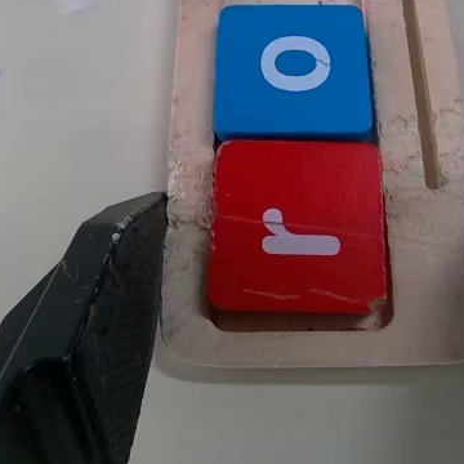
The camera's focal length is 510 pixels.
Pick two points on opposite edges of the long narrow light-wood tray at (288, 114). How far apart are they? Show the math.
Actual size ≈ 5.8 cm
Opposite edges: (172, 114), (463, 114)
Size in the image = 463 - 172 = 291 px
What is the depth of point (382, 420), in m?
0.09
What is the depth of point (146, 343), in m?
0.09
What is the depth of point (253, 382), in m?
0.09
